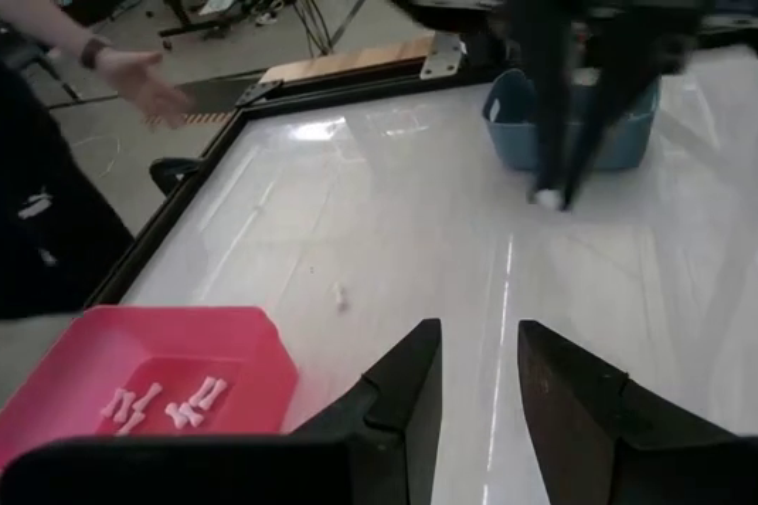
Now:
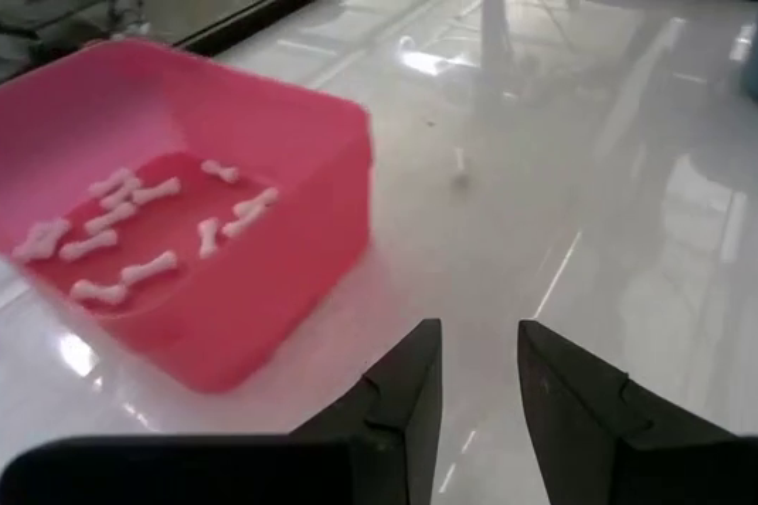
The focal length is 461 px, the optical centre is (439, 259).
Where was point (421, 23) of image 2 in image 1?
[284, 183]
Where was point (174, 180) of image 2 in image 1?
[156, 384]
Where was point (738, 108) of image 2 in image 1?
[503, 179]
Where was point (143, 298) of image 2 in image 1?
hidden
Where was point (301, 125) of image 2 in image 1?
[227, 325]
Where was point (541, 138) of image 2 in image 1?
[386, 252]
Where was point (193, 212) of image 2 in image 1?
[178, 399]
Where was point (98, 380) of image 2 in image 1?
out of view
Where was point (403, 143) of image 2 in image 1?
[298, 292]
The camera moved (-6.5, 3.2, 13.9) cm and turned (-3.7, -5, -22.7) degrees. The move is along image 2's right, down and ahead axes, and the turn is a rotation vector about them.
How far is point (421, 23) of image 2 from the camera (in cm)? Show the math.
Match in image 1: (284, 183)
Lens distortion: small
With the camera's turn undone = (284, 183) rotated by (3.7, 5, 22.7) degrees = (371, 109)
Parallax in y = 109 - 23 = 86 px
Pixels from centre = 109 - 259 = -150 px
Depth = (focal length * move down - pixels from centre * move ahead) / parallax = (461 * 3.2 - (-150) * 13.9) / 86 = (1475.2 - (-2085)) / 86 = 3560.2 / 86 = 41.4 cm
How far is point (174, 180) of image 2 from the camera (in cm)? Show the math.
Match in image 1: (156, 384)
Lens distortion: small
With the camera's turn undone = (156, 384) rotated by (3.7, 5, 22.7) degrees = (191, 244)
Parallax in y = 244 - 180 = 64 px
Pixels from centre = 244 - 259 = -15 px
Depth = (focal length * move down - pixels from centre * move ahead) / parallax = (461 * 3.2 - (-15) * 13.9) / 64 = (1475.2 - (-208.5)) / 64 = 1683.7 / 64 = 26.3 cm
